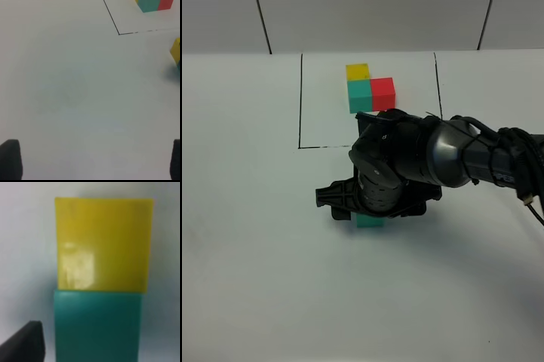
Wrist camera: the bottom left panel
Gripper vs the yellow cube located at (x=104, y=244) in the camera picture: move up or move down to point straight at it?
Answer: up
Which way, and how far, should the hand shift sideways to be centered on the teal-green cube located at (x=97, y=326) in inches?
Answer: 0.2 to the left
Up or down, and how much, to bring the fingers in line with the teal-green cube located at (x=97, y=326) in the wrist camera picture in inches?
Answer: 0.3 up
